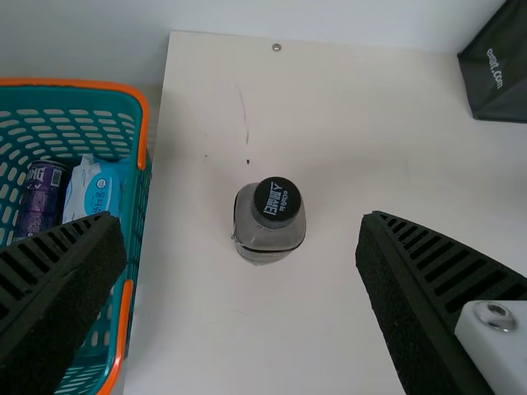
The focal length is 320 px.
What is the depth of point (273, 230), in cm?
25.7
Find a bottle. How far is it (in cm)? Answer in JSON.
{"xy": [269, 213], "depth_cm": 24.5}
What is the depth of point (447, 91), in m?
0.515
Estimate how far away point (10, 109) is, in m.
0.429
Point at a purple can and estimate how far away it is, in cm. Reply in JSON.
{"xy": [46, 180], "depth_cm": 49.0}
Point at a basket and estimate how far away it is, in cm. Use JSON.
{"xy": [53, 119], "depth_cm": 45.8}
